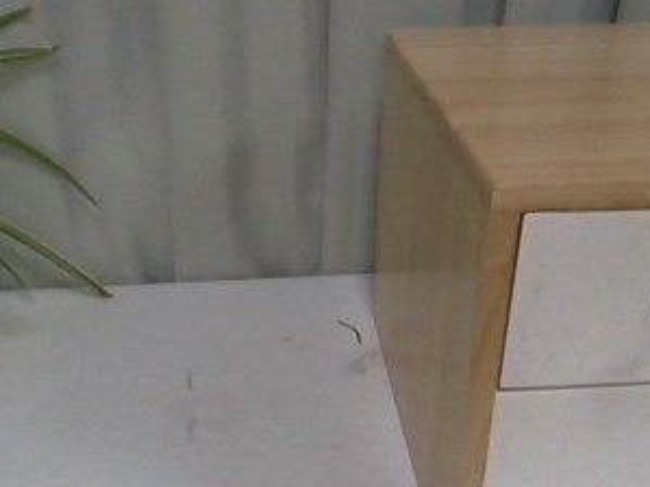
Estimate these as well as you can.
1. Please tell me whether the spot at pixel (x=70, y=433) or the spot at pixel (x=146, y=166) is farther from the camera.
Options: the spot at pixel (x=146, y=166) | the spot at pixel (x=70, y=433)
the spot at pixel (x=146, y=166)
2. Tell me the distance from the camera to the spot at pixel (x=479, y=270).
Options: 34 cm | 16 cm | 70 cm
34 cm
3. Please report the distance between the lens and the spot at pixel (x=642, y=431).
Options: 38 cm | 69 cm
38 cm
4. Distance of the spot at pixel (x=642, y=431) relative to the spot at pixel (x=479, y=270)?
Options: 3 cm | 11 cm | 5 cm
11 cm
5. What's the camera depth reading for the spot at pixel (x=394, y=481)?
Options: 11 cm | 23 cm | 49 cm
49 cm
